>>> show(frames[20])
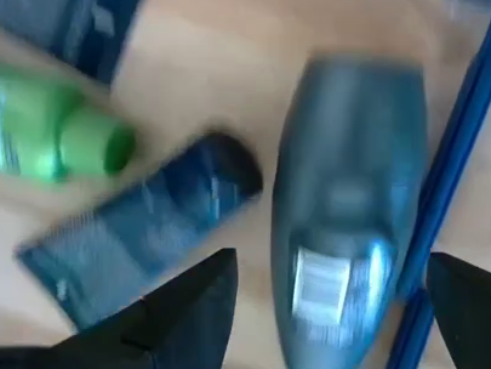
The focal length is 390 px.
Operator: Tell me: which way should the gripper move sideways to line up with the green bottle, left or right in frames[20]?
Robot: Left
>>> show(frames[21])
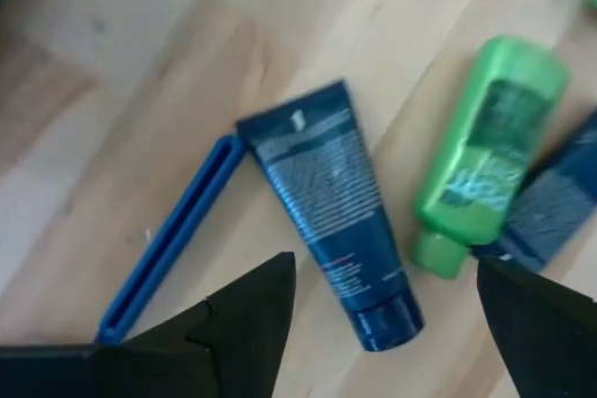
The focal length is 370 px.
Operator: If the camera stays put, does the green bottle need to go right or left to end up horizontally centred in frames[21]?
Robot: Left
